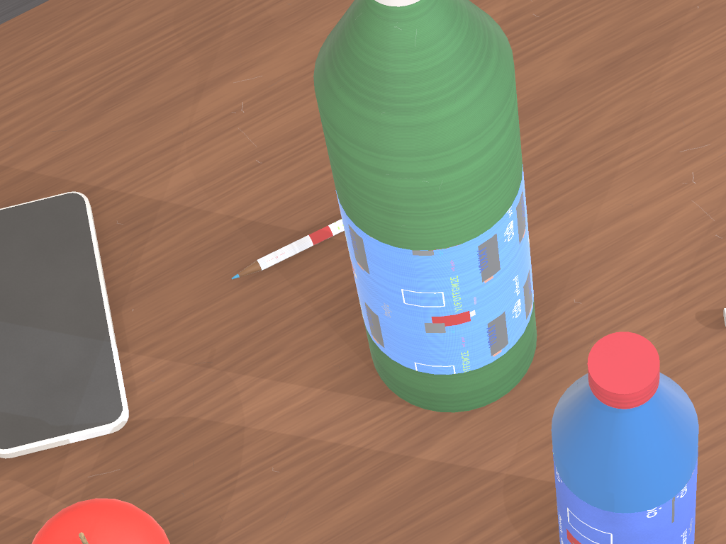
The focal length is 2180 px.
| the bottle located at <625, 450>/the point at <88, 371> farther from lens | The point at <88, 371>. |
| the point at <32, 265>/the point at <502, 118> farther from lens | The point at <32, 265>. |
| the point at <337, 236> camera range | 119.2 centimeters. |
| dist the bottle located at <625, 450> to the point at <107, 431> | 32.0 centimeters. |
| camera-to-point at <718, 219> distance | 117.1 centimeters. |
